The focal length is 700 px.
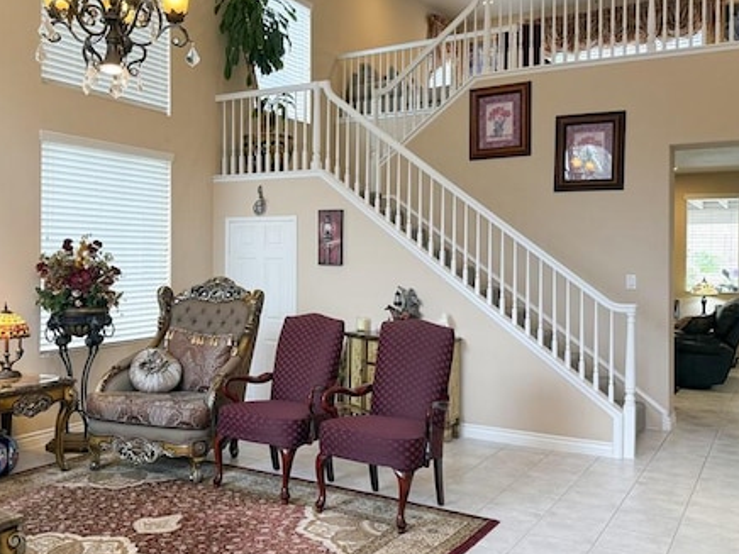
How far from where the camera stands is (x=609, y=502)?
4445 millimetres

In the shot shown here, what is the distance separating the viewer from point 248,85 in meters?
7.47

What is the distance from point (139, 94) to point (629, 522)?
5.13m

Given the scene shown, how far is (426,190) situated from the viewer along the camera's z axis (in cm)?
710

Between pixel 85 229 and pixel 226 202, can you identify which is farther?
pixel 226 202

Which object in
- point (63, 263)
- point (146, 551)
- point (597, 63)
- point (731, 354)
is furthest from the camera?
point (731, 354)

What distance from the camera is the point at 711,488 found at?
4.77 m

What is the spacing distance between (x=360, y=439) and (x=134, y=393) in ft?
5.87

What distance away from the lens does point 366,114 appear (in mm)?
8560

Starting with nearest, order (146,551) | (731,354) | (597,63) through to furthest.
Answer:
(146,551)
(597,63)
(731,354)

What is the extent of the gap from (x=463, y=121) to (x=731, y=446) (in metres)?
3.84

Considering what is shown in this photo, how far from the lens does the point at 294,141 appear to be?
7.03 meters

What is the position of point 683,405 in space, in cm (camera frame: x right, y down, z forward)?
(327, 134, 770)

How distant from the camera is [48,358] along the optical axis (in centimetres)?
542

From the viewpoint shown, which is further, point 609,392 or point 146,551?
point 609,392

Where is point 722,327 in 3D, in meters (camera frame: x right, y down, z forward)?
(4.29, 0.61, 8.98)

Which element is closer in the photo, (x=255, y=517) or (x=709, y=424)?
(x=255, y=517)

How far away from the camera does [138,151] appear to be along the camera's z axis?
20.3ft

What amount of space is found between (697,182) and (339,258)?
7.65 meters

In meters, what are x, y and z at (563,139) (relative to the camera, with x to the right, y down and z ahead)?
(1.86, -1.33, 6.89)

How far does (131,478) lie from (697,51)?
5852 mm

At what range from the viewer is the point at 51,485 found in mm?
4399

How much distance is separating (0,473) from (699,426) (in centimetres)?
582
